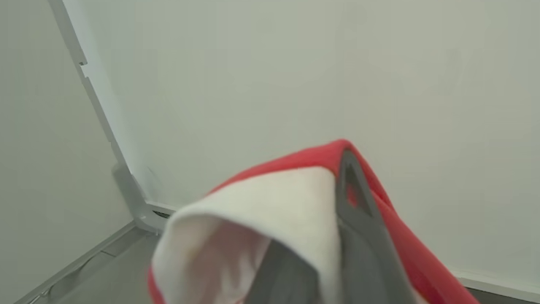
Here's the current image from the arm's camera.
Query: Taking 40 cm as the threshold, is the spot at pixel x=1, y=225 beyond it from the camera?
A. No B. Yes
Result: B
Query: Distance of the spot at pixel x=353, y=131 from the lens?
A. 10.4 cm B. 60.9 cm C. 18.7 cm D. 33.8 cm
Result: B
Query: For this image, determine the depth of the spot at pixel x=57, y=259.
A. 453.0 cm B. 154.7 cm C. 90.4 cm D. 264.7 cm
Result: C
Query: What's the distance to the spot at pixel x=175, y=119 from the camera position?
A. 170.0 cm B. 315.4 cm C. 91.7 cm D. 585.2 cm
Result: C
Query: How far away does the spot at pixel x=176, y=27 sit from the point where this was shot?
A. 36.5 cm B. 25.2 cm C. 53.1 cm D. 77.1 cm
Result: D
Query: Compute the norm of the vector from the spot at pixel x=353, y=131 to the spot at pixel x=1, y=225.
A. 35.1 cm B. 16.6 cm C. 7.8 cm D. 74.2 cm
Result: D
